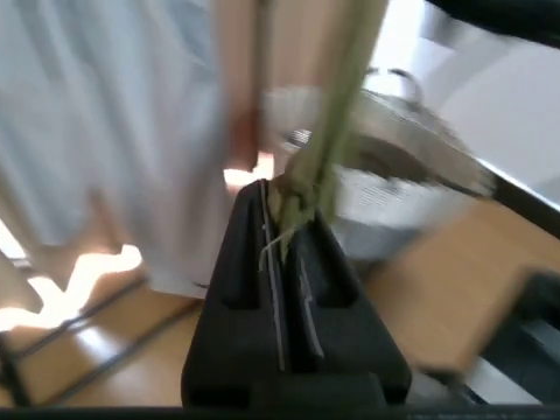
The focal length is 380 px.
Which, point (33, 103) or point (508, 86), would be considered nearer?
point (33, 103)

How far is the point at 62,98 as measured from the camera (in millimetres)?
481

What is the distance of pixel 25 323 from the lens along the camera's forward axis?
0.95m

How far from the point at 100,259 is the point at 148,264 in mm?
336

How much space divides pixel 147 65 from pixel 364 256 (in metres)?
0.72

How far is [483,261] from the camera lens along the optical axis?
1.28 metres

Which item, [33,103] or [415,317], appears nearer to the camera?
[33,103]

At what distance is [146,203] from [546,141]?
132.2cm

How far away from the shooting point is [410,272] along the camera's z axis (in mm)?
1215

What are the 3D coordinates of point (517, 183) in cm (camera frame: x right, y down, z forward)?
(85.9, -9.6, 146.1)

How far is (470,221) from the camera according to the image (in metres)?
1.38

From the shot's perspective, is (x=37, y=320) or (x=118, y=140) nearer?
(x=118, y=140)

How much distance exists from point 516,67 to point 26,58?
1.37m

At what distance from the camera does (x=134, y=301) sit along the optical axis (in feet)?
3.34

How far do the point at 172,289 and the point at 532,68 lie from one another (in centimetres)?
126.0

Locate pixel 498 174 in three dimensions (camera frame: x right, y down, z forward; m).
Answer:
(0.797, -0.131, 1.467)

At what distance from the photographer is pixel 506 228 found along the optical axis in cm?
138.5

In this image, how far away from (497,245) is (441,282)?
281 mm

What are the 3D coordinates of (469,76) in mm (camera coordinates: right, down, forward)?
(650, -463, 1372)

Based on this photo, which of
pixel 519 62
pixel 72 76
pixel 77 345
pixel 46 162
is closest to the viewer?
pixel 72 76

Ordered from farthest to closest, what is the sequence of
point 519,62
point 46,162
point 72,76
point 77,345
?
point 519,62
point 77,345
point 46,162
point 72,76

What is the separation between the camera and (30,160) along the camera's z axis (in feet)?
2.05

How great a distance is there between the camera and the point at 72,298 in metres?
0.99
